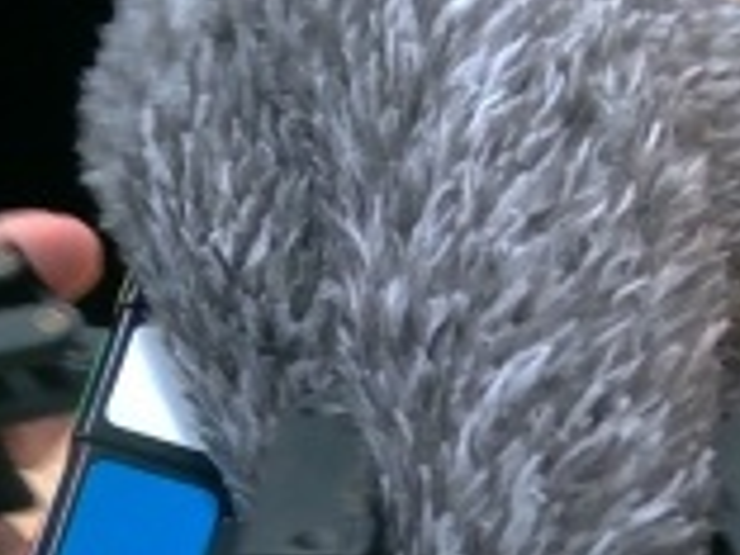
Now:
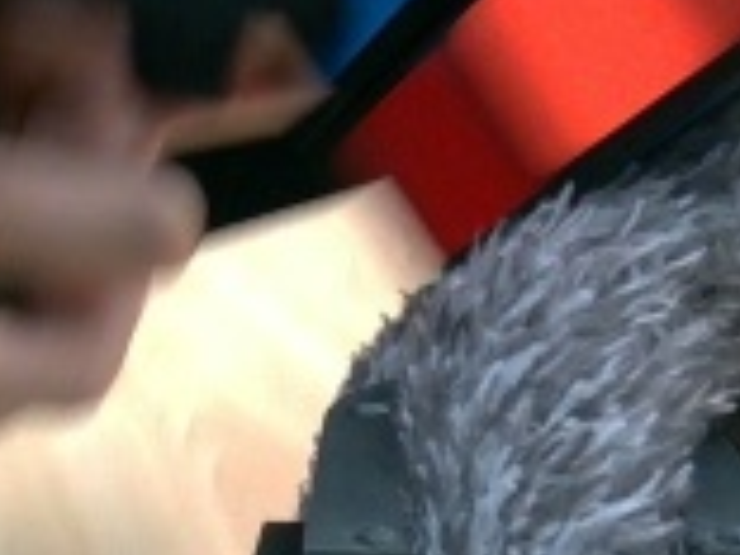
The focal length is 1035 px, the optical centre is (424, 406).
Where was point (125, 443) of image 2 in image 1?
out of view
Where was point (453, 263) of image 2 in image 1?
moved
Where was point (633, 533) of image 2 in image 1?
moved
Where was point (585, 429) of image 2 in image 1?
moved
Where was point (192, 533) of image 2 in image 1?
out of view
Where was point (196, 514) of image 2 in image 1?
out of view
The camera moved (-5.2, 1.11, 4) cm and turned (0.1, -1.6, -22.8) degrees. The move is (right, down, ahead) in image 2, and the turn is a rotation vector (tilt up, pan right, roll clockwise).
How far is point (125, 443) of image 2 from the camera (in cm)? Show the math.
In image 1: out of view, so can't triangulate
Depth ~ 35.4 cm
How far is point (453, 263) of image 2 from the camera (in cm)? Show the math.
In image 1: it moved, so can't triangulate
Depth ~ 8.4 cm
